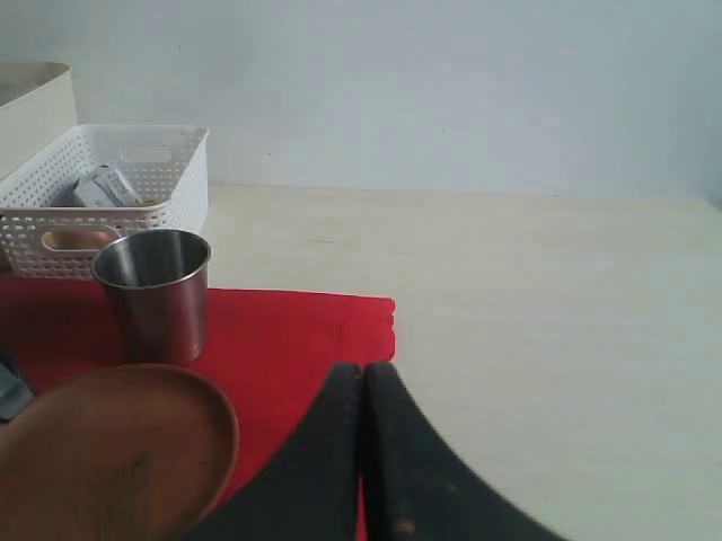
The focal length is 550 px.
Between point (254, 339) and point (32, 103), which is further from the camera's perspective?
point (32, 103)

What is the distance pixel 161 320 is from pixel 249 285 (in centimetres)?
13.9

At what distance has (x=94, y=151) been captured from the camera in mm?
625

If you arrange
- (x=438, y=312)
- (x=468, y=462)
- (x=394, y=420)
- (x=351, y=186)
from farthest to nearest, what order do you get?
1. (x=351, y=186)
2. (x=438, y=312)
3. (x=468, y=462)
4. (x=394, y=420)

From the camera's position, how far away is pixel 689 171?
2.176 feet

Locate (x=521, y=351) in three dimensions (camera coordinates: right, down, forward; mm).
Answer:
(127, 81, 438)

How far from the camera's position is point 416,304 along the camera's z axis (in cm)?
48.8

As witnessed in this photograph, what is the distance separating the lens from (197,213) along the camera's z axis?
0.576 metres

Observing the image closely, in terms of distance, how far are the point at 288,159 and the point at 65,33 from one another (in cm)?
27.5

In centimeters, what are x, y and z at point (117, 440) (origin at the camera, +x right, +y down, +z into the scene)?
(-13.6, 10.9, 31.7)

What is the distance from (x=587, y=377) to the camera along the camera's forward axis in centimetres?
41.5

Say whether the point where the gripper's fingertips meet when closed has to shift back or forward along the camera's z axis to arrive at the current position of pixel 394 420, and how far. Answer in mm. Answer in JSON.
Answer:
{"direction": "back", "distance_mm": 30}

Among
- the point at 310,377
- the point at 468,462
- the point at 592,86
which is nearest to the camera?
the point at 468,462

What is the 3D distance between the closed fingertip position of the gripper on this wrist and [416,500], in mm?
52

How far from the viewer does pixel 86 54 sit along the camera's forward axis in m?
0.629

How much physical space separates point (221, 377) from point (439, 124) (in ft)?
1.305

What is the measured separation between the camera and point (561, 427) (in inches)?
14.67

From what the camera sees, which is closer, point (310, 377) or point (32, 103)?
point (310, 377)

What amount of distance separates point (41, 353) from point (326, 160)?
38.1 centimetres

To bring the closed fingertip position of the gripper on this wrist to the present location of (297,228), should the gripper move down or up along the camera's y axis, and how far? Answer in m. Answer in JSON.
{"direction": "up", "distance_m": 0.055}

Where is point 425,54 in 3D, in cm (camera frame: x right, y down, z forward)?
(7.2, -21.0, 60.6)

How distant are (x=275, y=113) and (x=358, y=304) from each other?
29.8cm

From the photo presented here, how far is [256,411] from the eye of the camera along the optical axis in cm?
36.1

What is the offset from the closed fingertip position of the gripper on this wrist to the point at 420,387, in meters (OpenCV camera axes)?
(0.042, 0.066, 0.281)

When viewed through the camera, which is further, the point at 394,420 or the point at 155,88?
the point at 155,88

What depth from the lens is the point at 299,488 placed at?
0.072 meters

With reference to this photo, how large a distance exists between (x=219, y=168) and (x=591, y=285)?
0.447 m
